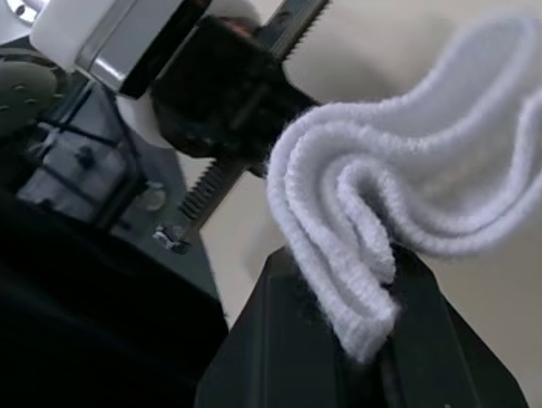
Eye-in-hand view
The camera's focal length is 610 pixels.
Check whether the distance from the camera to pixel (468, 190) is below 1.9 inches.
no
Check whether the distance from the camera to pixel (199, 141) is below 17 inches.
yes
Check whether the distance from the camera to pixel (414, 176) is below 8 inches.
yes
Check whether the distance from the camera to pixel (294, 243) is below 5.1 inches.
yes
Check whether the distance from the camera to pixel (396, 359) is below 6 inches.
yes
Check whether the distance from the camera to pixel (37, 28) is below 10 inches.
yes
